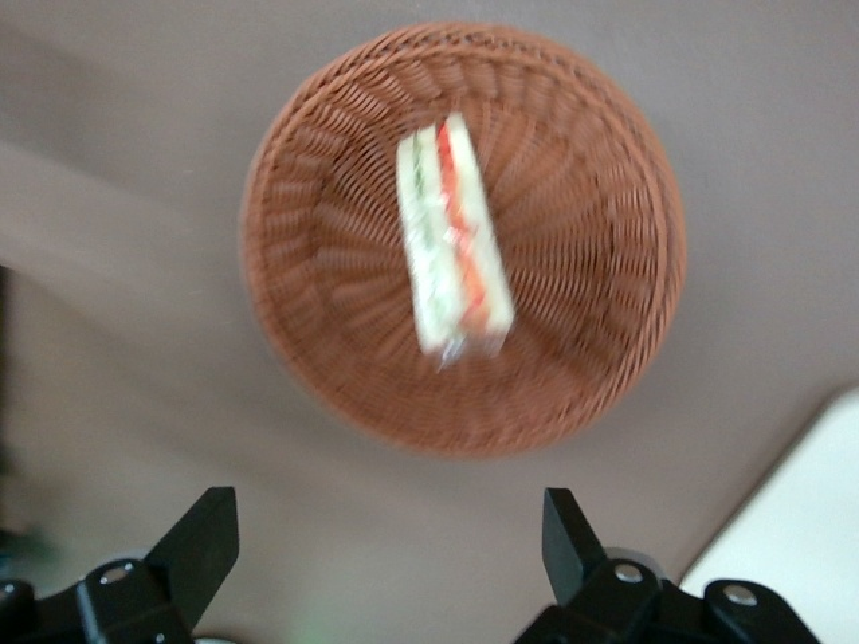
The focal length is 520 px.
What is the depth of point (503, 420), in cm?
40.1
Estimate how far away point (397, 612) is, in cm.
54.6
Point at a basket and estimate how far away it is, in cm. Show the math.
Location: (583, 195)
Opposite edges: (243, 239), (683, 239)
Span in the image = 683 - 243 = 440 px
True span: about 28.7 cm
Depth = focal length * true span / span in the image = 520 * 28.7 / 440 = 33.9 cm
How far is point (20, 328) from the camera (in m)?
0.477
